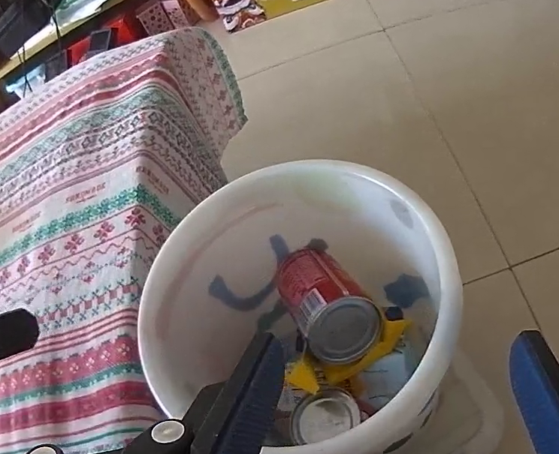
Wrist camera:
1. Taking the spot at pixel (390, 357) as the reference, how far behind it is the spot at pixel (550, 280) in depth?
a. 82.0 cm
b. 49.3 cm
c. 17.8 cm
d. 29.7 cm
c
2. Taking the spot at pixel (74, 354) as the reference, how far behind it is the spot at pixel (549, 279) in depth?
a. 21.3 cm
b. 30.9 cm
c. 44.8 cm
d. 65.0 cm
a
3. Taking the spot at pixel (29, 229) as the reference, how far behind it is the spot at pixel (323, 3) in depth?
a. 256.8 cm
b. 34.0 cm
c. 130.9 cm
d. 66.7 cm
d
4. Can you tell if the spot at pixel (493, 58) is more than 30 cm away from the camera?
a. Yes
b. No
a
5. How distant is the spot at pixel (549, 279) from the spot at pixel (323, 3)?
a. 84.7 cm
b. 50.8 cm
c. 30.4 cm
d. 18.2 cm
a
